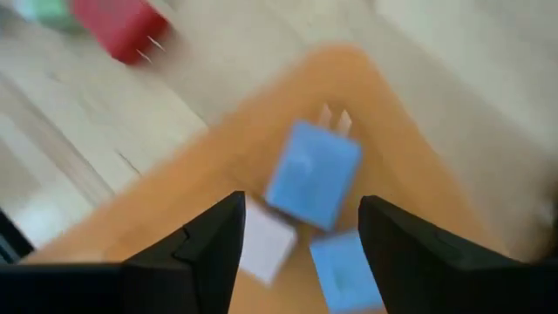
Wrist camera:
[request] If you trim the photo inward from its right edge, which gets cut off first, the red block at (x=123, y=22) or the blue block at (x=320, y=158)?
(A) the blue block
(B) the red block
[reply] (A) the blue block
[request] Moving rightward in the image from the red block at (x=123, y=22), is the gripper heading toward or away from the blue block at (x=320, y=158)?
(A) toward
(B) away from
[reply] (A) toward
